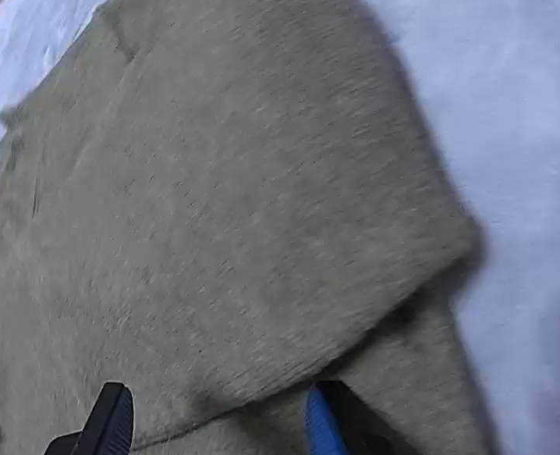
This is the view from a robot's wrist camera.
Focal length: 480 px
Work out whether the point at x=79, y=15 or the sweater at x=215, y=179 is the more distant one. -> point at x=79, y=15
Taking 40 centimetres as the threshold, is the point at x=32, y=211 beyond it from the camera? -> no
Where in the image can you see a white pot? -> white pot not found
